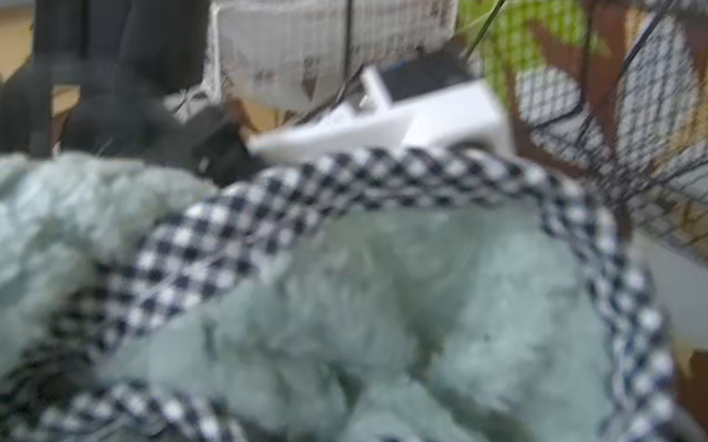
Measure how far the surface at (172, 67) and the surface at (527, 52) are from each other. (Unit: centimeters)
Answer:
46.4 cm
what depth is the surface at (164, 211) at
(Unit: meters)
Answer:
0.070 m
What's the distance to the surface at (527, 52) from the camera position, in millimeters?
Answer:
612 mm
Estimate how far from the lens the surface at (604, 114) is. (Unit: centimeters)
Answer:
56.7 cm
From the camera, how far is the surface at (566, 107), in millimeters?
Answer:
597 mm
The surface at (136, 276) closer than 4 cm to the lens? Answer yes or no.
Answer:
No
